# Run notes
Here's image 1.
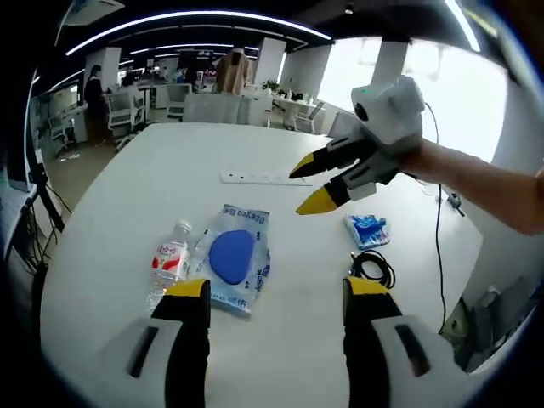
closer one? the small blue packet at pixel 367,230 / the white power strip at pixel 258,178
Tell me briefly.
The small blue packet is closest.
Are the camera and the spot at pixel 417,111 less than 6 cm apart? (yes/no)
no
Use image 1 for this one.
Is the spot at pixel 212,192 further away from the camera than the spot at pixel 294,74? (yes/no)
no
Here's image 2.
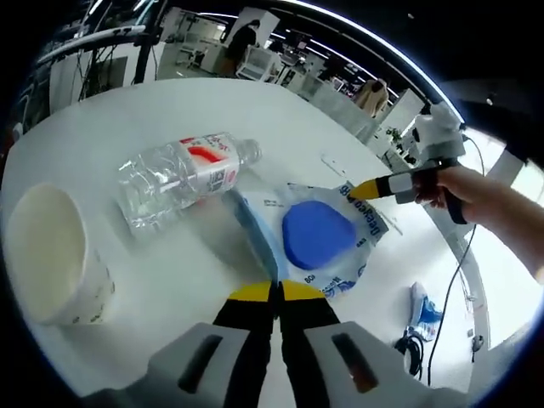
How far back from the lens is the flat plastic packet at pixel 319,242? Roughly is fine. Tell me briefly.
The depth is 17 cm.
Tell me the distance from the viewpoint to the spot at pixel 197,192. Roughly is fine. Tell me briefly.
14 cm.
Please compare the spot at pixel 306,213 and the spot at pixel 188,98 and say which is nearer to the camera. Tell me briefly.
I'd say the spot at pixel 306,213.
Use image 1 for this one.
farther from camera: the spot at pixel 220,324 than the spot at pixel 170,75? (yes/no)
no
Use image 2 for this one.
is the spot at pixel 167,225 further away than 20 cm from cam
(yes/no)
no
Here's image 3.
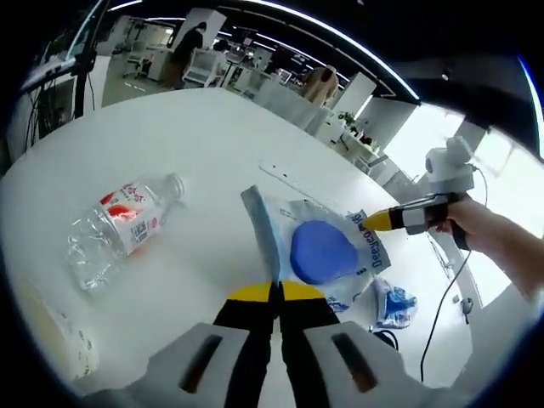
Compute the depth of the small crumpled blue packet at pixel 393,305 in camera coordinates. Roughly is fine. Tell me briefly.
About 24 cm.
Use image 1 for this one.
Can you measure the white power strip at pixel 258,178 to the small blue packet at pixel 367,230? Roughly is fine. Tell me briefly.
About 34 cm, straight-line.
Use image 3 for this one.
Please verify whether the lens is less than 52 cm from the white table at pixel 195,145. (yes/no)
yes
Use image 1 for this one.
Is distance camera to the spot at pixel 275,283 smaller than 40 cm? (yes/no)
yes
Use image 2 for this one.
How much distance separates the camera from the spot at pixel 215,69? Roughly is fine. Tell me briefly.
It's roughly 297 cm from the lens.
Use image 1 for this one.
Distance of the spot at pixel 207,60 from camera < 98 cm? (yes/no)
no
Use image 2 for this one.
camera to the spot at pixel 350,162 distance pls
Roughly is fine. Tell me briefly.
I'd estimate 49 cm.
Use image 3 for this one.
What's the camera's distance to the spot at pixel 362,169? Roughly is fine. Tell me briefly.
The spot at pixel 362,169 sits about 268 cm away.
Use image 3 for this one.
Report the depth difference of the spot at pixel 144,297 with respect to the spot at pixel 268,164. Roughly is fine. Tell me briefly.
My estimate is -30 cm.
